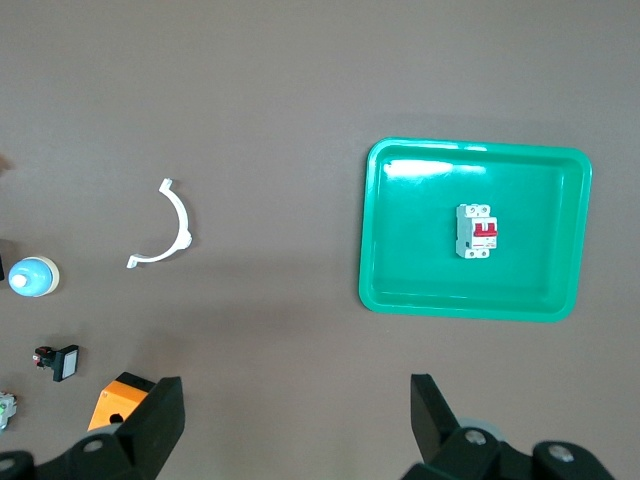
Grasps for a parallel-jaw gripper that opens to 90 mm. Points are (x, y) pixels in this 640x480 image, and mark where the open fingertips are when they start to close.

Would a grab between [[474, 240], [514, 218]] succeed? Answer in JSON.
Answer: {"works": false, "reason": "finger_hits_object"}

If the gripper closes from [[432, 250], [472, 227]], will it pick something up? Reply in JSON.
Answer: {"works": false, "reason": "finger_hits_object"}

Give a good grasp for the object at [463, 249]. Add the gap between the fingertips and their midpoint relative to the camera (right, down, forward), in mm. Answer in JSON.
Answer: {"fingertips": [[449, 228], [502, 234]], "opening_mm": 79, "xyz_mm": [225, -14, 566]}

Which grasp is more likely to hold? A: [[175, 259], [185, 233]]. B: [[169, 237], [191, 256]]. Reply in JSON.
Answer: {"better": "B", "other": "finger_hits_object"}

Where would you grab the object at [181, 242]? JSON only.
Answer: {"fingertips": [[173, 235], [196, 247]]}

